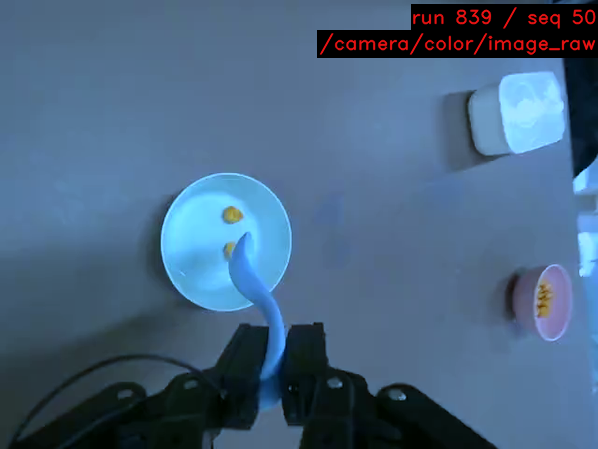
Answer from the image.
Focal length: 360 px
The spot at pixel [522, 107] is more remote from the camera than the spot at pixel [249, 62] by 0.186 metres.
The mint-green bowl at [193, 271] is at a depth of 0.337 metres.
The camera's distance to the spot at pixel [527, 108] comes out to 0.566 metres.
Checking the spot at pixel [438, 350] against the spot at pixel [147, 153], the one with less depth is the spot at pixel [147, 153].
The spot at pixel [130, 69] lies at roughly 0.310 metres from the camera.
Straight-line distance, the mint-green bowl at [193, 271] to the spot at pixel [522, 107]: 0.548 metres.
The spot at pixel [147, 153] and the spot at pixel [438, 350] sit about 0.482 metres from each other.
